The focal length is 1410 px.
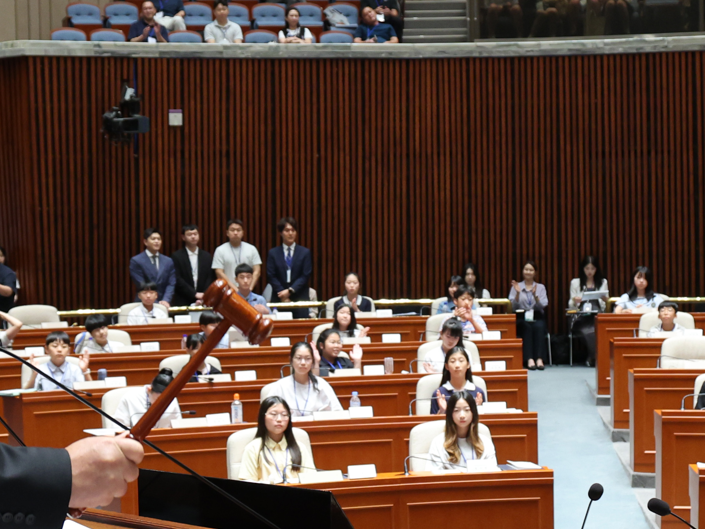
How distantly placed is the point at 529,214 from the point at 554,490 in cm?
827

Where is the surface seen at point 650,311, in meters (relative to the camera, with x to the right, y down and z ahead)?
(2.48, 0.40, 11.80)

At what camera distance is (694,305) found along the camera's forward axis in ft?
49.4

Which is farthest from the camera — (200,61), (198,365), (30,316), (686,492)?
(200,61)

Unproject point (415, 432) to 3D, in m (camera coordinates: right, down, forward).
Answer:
(0.32, 0.86, 7.16)

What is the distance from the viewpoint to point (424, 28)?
56.0 ft

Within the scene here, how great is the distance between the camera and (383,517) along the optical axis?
21.0 feet

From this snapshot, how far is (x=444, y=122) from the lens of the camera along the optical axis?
51.9 feet

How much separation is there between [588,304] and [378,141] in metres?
2.96

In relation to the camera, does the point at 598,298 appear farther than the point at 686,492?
Yes

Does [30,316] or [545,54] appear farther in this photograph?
[545,54]

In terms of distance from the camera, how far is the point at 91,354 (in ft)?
33.9

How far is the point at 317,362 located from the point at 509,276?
748cm

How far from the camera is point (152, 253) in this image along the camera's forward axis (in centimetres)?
1384

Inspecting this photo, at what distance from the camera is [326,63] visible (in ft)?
51.3

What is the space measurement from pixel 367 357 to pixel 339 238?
4.83 meters

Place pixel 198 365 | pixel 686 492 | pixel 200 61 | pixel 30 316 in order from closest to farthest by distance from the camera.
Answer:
1. pixel 198 365
2. pixel 686 492
3. pixel 30 316
4. pixel 200 61

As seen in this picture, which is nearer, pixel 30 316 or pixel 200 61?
pixel 30 316

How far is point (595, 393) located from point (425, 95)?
4.63m

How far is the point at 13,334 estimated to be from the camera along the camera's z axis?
35.4 ft

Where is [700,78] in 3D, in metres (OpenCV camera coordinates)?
(3.74, -1.98, 15.42)

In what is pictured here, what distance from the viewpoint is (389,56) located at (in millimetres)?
15713

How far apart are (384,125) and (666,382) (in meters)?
7.08
